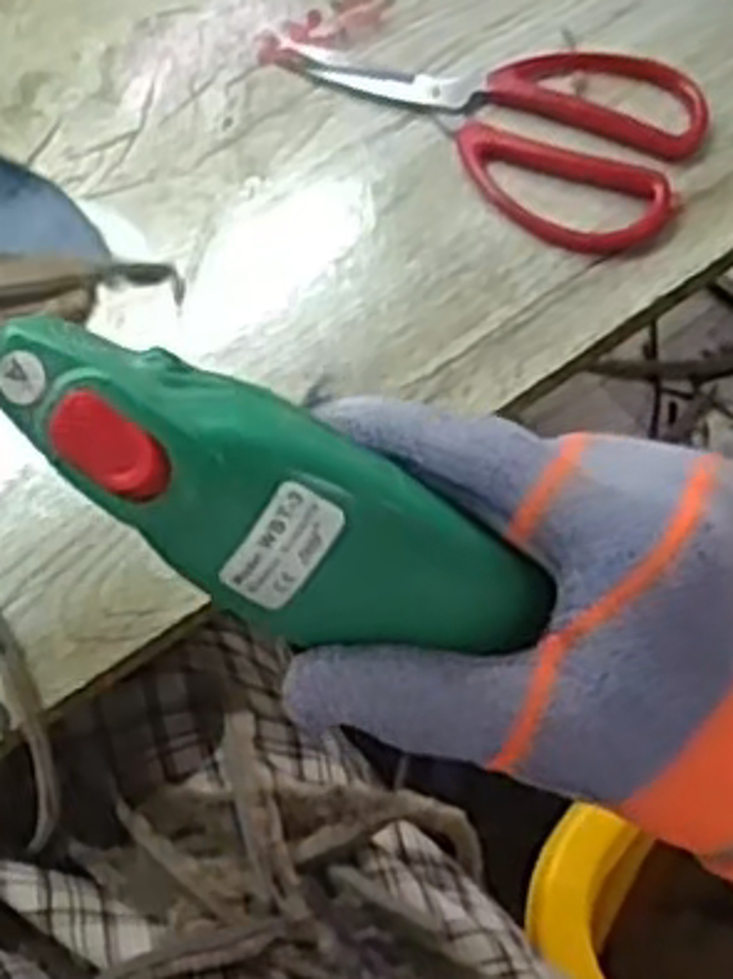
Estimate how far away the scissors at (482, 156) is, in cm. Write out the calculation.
Edge pixels: (291, 71), (695, 82)
Real size across the view ≈ 18.5 cm
Apparent size = √((695 - 291)² + (82 - 71)²) = 404 px
Focal length ≈ 1410 px
Distance = focal length · real size / apparent size = 1410 · 18.5 / 404 = 64.6 cm
